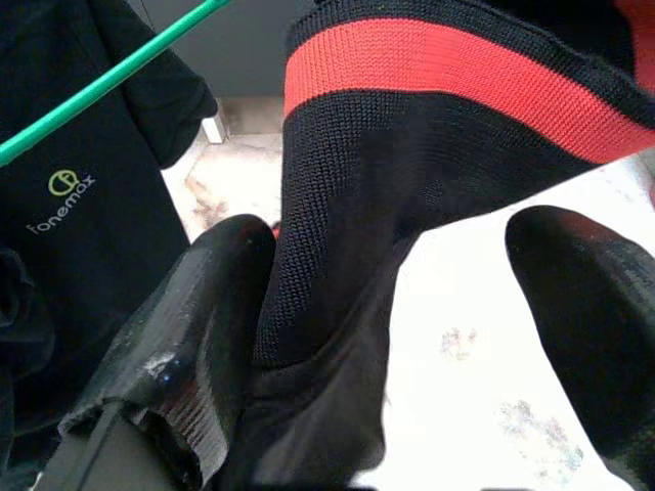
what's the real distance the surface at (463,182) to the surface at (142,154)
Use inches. 16 in
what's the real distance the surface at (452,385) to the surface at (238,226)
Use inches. 27 in
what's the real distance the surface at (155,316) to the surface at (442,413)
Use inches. 28 in
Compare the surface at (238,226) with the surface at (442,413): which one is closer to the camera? The surface at (238,226)
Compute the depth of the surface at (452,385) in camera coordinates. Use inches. 27 in
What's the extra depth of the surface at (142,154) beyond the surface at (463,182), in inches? 13 in
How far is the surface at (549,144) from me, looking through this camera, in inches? 3 in
